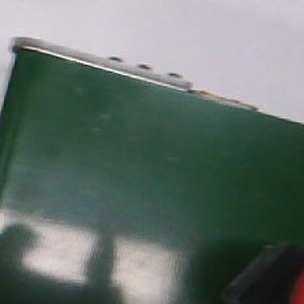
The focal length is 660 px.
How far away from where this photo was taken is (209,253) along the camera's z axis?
0.287 m

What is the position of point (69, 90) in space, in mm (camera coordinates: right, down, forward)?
(-36, -26, 282)

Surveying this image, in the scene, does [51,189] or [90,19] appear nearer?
[51,189]

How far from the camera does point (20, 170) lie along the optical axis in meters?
0.274

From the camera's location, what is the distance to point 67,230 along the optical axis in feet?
0.905

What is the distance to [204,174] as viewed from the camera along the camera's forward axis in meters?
0.290

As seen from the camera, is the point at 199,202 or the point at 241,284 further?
the point at 199,202

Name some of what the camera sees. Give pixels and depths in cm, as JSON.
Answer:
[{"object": "green belt", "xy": [110, 185], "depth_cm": 28.2}]

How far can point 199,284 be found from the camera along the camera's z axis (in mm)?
284

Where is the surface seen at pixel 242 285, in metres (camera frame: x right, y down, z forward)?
(0.034, 0.051, 0.254)

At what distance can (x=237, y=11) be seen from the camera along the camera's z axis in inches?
14.89

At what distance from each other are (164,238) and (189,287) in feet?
0.074

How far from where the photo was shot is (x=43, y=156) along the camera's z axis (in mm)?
277

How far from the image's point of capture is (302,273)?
0.753ft

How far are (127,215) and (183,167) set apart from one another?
0.033 m

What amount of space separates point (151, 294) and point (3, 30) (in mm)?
164

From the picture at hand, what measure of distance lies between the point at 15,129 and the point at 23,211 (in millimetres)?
35
